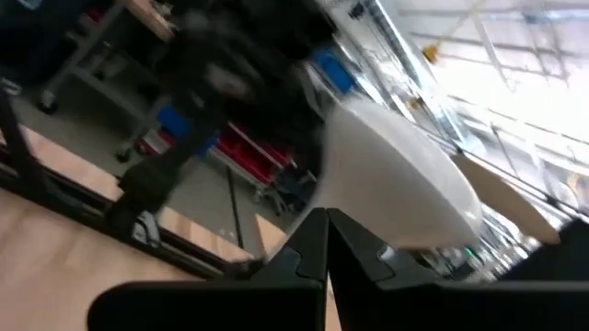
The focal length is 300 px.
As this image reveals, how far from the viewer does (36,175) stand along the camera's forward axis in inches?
17.40

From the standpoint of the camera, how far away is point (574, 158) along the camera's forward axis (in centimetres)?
324.7

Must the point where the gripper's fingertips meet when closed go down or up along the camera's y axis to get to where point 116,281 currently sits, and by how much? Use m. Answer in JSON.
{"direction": "down", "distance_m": 0.157}

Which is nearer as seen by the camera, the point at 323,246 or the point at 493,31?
the point at 323,246

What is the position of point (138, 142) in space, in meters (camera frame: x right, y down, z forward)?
(-1.159, -0.174, 2.170)

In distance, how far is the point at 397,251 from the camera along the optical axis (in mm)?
71

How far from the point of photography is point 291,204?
383.9 centimetres

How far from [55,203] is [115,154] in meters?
1.79

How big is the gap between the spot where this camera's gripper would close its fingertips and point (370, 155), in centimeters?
3.6

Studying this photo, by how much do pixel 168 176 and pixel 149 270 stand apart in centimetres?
16.8

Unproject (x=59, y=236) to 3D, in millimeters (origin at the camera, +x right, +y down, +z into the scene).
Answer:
(-351, 104, 435)

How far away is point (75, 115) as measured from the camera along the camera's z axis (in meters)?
2.01

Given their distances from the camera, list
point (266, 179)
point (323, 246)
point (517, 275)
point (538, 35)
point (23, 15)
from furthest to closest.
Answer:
point (266, 179) > point (538, 35) > point (23, 15) > point (517, 275) > point (323, 246)

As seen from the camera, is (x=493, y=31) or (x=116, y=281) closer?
(x=116, y=281)

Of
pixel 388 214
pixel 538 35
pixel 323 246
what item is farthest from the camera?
pixel 538 35

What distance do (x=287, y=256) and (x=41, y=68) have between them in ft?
7.80

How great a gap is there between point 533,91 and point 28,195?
12.556 feet

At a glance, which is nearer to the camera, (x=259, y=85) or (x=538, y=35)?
(x=259, y=85)

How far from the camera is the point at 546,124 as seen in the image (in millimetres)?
3166

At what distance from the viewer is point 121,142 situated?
7.171ft

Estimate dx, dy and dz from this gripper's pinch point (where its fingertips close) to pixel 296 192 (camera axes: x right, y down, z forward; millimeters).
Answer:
(-5, 312, 3680)

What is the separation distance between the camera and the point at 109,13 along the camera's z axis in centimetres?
175.4

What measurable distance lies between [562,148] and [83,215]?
4321 millimetres

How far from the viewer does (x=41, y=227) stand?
0.43m

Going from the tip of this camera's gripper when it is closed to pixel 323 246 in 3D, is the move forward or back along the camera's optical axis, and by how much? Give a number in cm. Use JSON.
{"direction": "back", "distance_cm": 3.6}

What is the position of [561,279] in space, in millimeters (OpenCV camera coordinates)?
(935, 400, 1037)

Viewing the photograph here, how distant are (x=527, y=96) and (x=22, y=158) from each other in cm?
389.5
